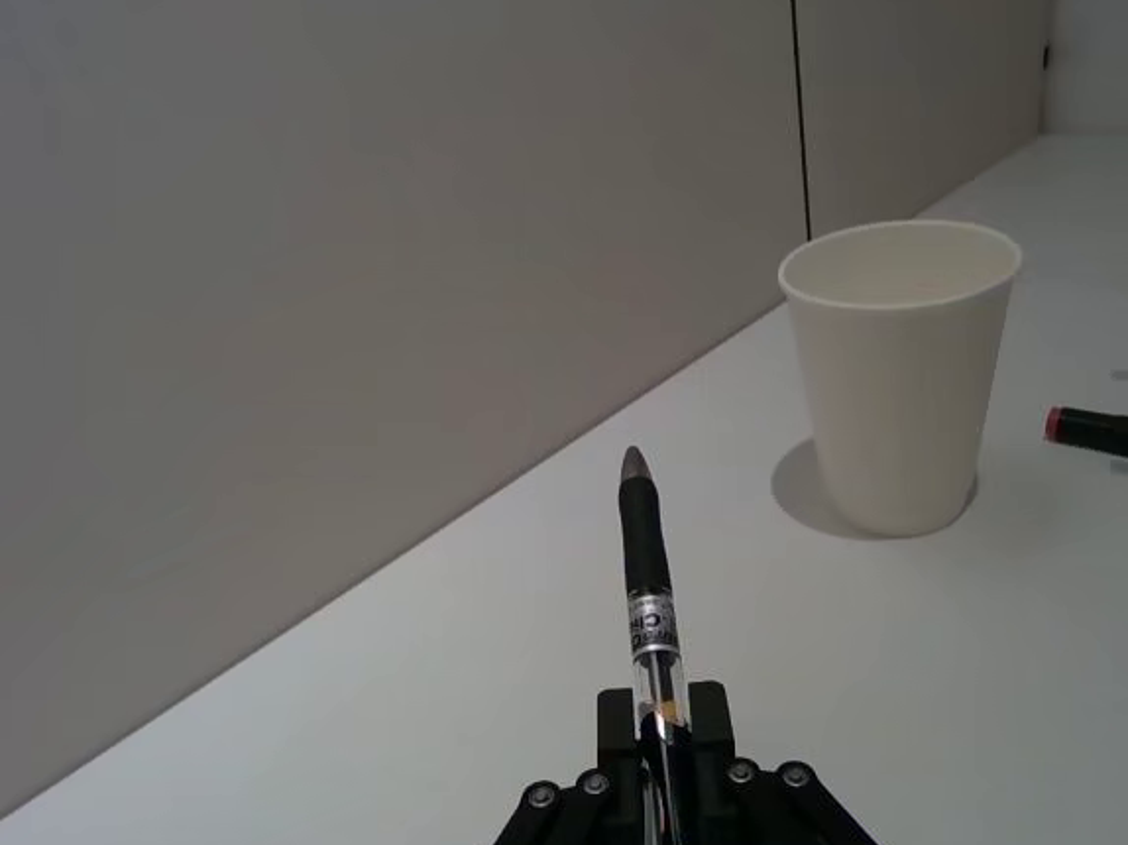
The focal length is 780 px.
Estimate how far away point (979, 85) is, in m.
0.661
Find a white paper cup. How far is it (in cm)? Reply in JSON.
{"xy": [904, 370], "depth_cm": 27.0}
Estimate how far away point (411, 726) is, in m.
0.269
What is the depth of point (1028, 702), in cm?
24.6
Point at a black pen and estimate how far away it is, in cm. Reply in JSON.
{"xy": [647, 582], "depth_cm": 17.8}
